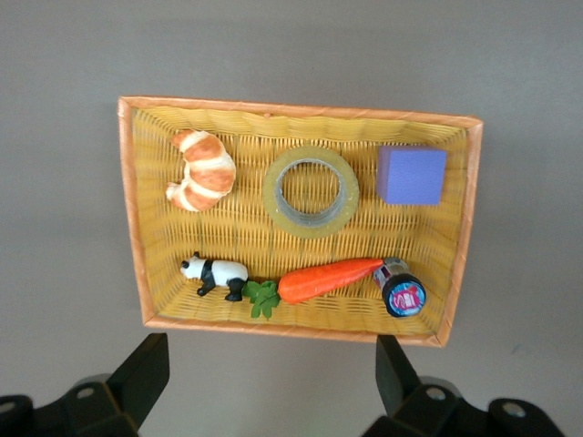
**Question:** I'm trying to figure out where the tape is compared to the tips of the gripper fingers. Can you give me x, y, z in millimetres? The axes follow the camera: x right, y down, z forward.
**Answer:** (21, -59, 261)

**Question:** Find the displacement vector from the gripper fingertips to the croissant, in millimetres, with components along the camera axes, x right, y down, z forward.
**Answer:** (-87, -124, 241)

